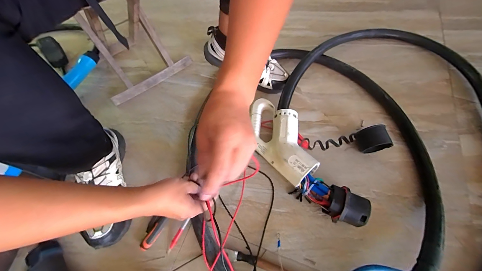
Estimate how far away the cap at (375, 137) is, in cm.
53.5
